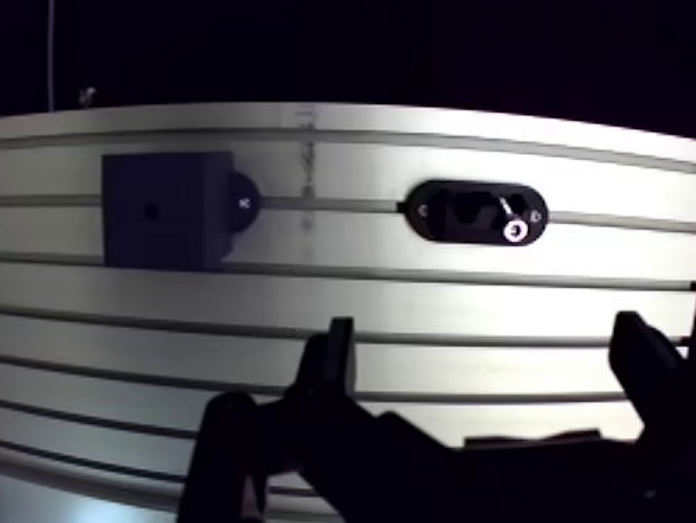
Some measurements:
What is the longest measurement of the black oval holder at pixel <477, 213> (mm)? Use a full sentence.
The real-world length of the black oval holder at pixel <477, 213> comes to approximately 109mm.

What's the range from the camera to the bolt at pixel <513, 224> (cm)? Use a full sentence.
The bolt at pixel <513, 224> has a depth from the camera of 34.3cm.

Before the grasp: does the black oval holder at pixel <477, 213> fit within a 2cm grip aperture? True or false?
false

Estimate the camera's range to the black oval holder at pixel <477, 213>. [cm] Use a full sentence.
From where the picture was taken, the black oval holder at pixel <477, 213> is about 35.4cm away.

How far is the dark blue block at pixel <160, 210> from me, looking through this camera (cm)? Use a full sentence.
The dark blue block at pixel <160, 210> has a depth from the camera of 31.3cm.

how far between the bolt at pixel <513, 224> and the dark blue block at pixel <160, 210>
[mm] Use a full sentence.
The Euclidean distance from the bolt at pixel <513, 224> to the dark blue block at pixel <160, 210> measures 227mm.

